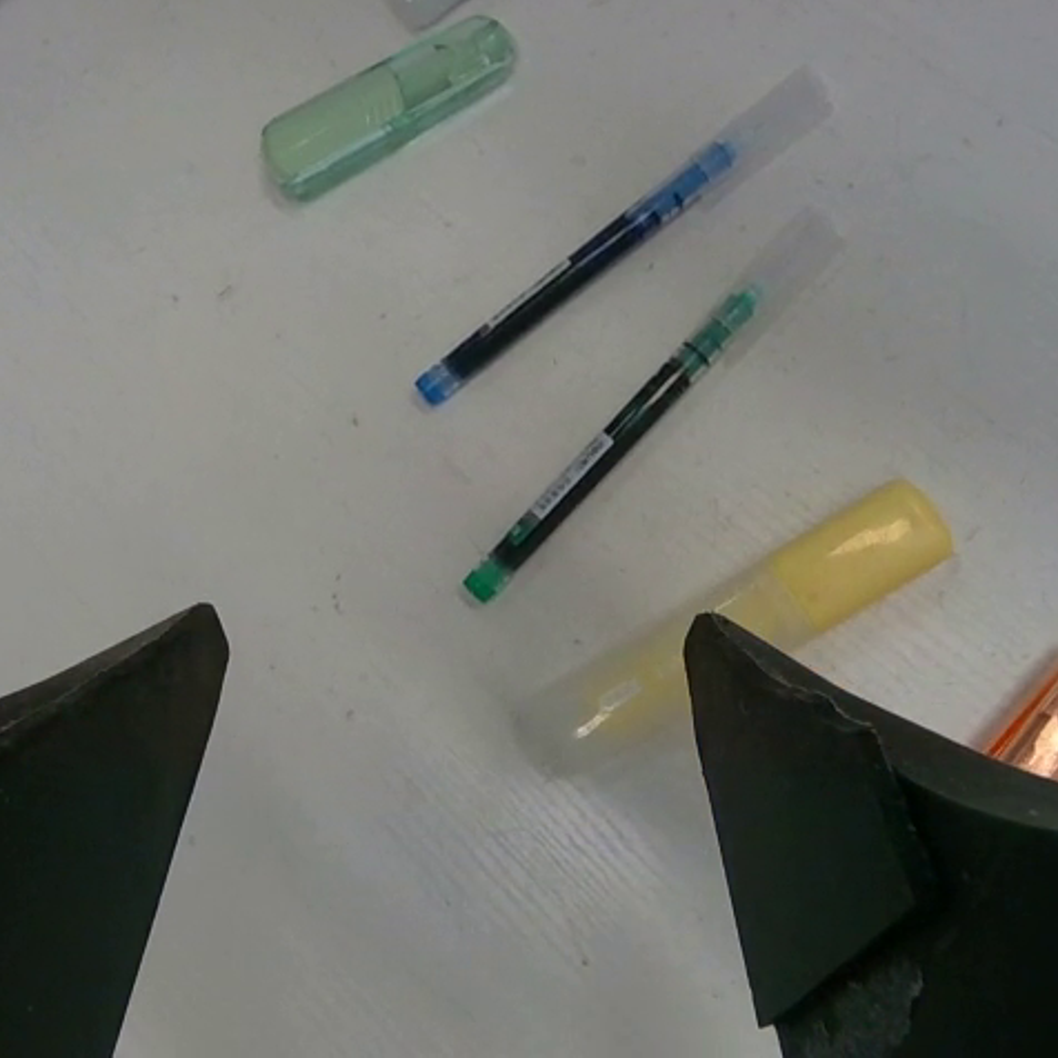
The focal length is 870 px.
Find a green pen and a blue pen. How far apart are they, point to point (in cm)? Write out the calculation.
Green pen: at (796, 256), depth ≈ 24.3 cm
Blue pen: at (796, 103), depth ≈ 24.7 cm
Gap across the image ≈ 4.6 cm
Depth gap = 24.7 - 24.3 = 0.4 cm
Straight-line distance = √(gap across the image² + depth gap²) = √(4.6² + 0.4²) = 4.6 cm
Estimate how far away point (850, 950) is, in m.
0.085
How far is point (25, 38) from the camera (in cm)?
32.6
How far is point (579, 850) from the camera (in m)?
0.240
